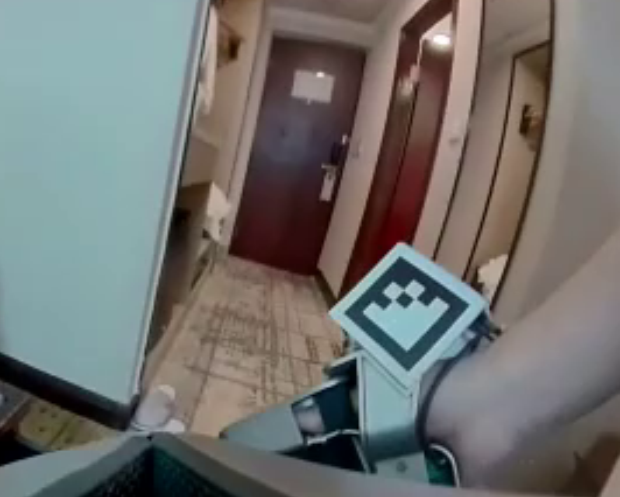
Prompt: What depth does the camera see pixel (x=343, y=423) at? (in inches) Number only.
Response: 8.5

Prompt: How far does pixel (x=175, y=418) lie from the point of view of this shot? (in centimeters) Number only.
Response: 105.1

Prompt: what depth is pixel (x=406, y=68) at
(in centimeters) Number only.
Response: 227.7

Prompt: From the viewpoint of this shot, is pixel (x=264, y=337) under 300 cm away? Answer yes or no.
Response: Yes.

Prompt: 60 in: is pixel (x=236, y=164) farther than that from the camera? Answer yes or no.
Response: Yes.

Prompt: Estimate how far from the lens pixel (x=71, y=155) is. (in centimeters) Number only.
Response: 73.4

